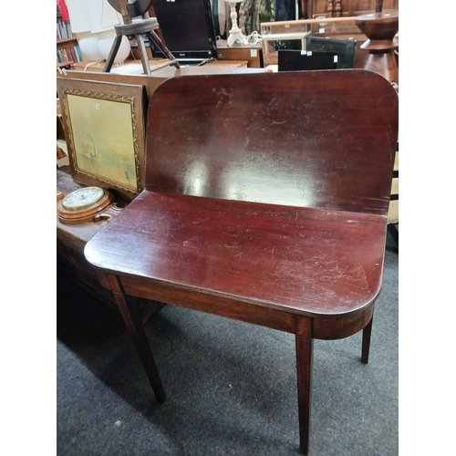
the table apron seen at column 243, row 309 longest visible dimension	82 cm
the table apron seen at column 243, row 309 depth	161 cm
